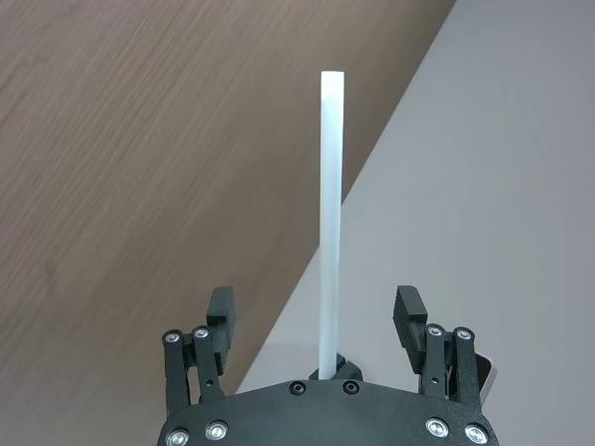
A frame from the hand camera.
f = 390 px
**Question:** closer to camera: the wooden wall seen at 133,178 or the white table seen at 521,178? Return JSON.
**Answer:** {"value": "wooden wall"}

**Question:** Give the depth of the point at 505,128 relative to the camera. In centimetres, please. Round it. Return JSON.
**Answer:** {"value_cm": 78}

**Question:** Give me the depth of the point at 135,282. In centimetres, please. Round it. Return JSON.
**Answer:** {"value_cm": 40}

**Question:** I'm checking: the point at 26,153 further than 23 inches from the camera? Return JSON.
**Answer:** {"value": false}

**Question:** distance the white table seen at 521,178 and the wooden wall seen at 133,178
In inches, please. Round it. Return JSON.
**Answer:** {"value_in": 28}

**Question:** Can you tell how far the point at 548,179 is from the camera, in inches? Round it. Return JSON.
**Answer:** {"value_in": 29}

